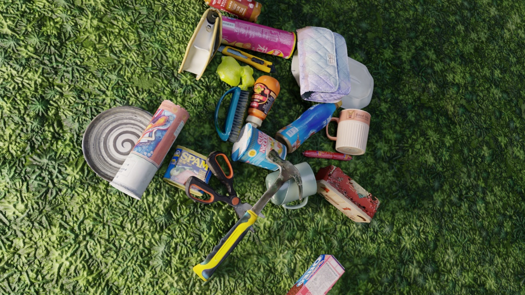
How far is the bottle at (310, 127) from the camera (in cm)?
99.0
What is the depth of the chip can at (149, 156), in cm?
81.2
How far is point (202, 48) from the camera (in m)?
0.86
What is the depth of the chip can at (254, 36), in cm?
98.3
